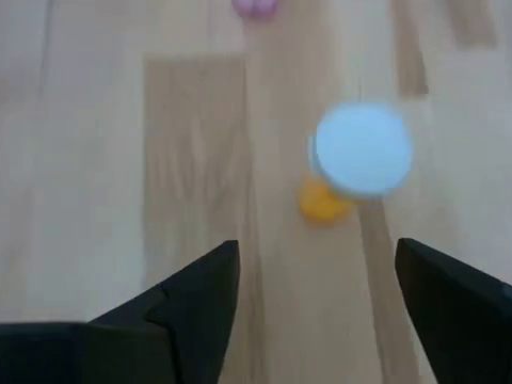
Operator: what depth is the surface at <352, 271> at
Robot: approx. 15cm
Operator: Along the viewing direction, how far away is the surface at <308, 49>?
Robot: approx. 17cm
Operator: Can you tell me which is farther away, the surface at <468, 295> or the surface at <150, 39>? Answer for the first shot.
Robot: the surface at <150, 39>
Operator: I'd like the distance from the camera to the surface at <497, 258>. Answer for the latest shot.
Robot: approx. 15cm
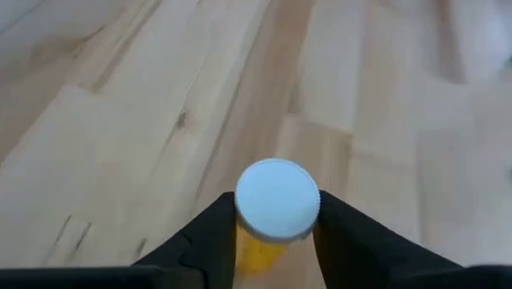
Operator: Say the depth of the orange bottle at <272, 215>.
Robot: approx. 10cm
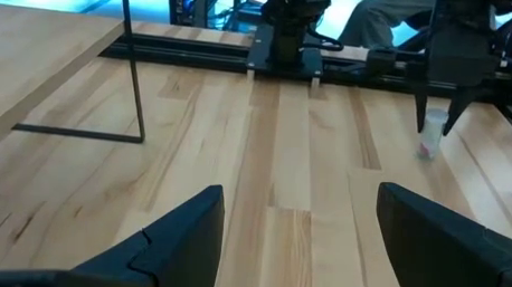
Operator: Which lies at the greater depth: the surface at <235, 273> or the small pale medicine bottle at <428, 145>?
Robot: the small pale medicine bottle at <428, 145>
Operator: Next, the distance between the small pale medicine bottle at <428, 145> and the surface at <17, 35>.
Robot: approx. 45cm
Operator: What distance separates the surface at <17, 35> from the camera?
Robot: approx. 30cm
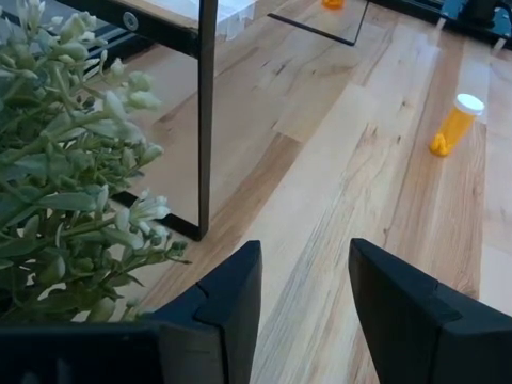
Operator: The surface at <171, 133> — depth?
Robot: approx. 32cm
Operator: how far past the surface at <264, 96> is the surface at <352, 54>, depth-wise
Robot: approx. 10cm
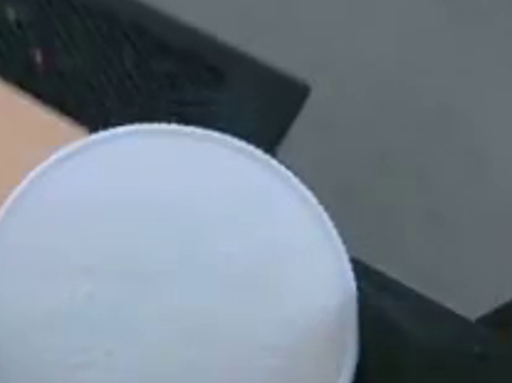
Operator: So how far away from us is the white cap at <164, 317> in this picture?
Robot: approx. 9cm
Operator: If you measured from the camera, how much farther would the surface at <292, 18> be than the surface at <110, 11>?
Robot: approx. 46cm
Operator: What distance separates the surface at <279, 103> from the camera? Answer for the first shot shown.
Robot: approx. 16cm
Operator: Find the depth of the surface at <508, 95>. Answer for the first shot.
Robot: approx. 17cm
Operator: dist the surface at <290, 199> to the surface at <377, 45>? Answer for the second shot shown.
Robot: approx. 20cm
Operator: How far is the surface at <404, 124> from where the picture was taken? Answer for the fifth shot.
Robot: approx. 115cm
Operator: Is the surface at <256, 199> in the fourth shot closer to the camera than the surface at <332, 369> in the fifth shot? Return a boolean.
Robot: false
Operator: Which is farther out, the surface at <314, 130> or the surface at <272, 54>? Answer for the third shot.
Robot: the surface at <272, 54>
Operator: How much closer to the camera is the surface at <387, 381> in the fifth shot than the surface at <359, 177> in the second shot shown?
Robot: 10cm
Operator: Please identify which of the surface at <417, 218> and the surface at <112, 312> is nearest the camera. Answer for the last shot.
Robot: the surface at <112, 312>
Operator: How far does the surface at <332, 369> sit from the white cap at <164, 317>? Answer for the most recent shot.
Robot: approx. 2cm
